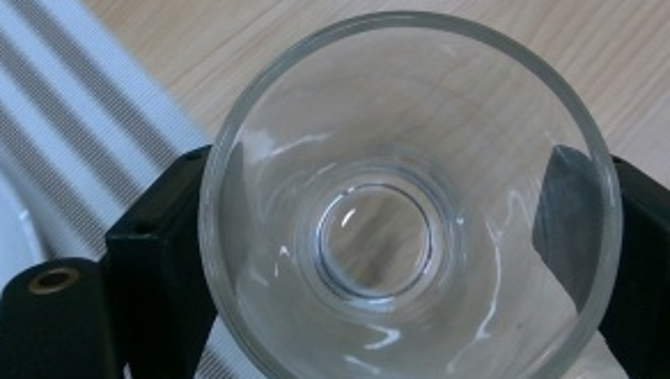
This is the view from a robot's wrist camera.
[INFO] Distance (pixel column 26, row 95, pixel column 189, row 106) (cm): 8
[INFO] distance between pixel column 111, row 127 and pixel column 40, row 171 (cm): 4
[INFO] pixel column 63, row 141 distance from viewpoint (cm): 23
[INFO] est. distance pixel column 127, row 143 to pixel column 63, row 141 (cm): 3
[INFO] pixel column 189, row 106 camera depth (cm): 23
